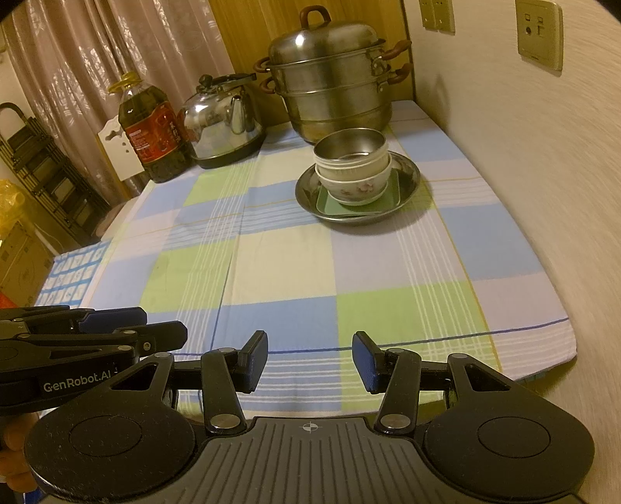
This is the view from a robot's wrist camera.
Weighing the surface at (509,244) against the surface at (449,66) for camera distance, the nearer is the surface at (509,244).
The camera depth at the surface at (176,92) is one thousand four hundred thirty-one millimetres.
Seen from the camera, the surface at (90,153) lies at a depth of one thousand six hundred thirty-nine millimetres.
